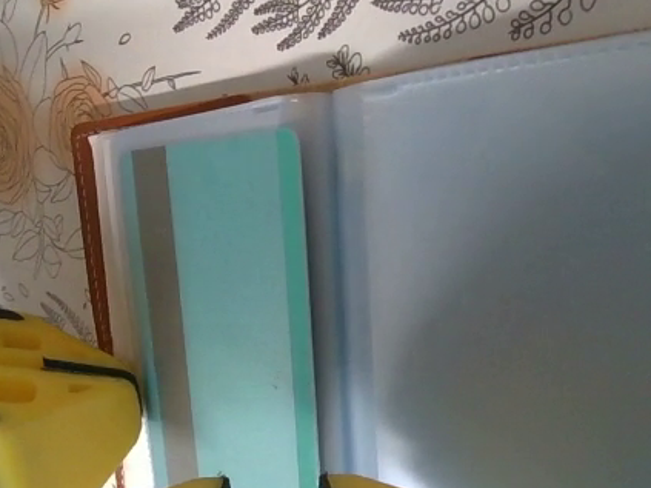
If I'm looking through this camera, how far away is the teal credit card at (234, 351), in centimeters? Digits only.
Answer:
11.9
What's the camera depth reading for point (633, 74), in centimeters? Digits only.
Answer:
8.2
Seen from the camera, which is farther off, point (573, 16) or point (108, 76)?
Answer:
point (108, 76)
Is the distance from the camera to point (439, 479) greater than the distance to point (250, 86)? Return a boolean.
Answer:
false
